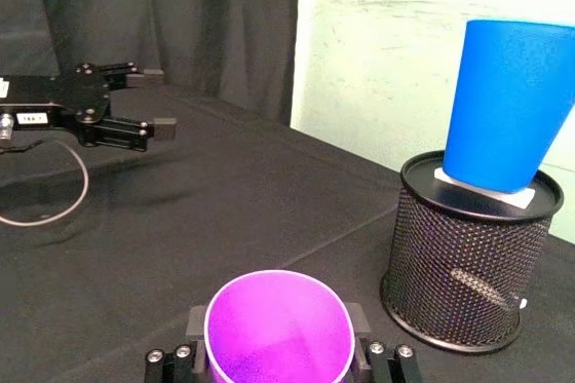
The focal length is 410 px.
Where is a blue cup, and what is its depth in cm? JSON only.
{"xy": [508, 107], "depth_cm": 19.4}
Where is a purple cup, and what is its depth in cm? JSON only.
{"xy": [276, 347], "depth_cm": 17.1}
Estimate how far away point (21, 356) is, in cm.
24.3
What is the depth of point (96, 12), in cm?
71.9
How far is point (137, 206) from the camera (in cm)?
40.1
